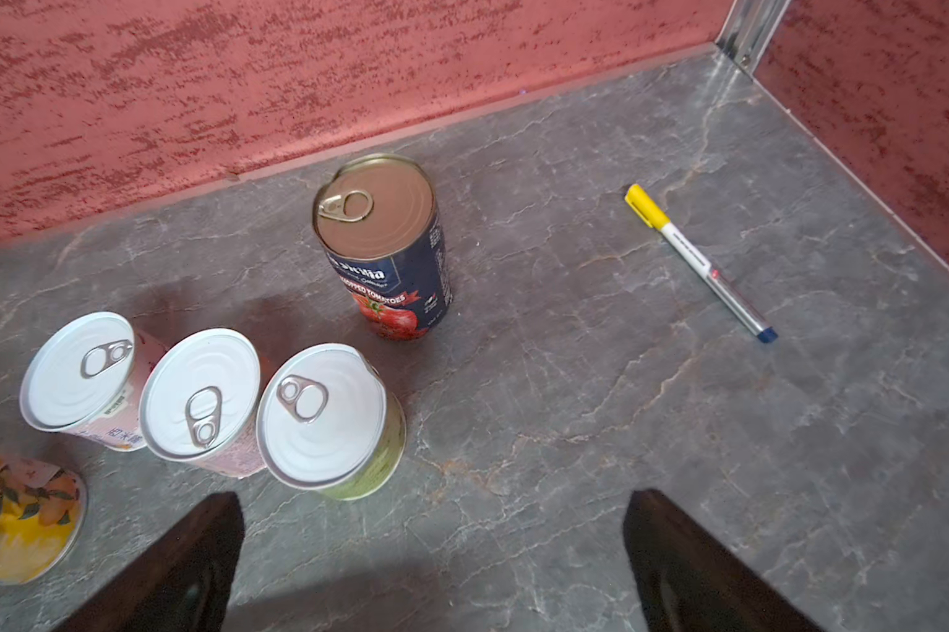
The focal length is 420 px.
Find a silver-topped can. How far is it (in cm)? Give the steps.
Location: (200, 394)
Endpoints: (198, 332), (203, 467)
Span in pixels = √((203 − 198)² + (467 − 332)²) = 135 px
Actual span ≈ 7.8 cm
Depth = focal length × actual span ÷ span in pixels = 420 × 7.8 ÷ 135 = 24.3 cm
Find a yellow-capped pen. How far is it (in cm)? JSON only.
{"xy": [638, 198], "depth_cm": 33.6}
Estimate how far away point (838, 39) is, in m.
0.373
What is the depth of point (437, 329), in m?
0.316
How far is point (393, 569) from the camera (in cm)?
24.5
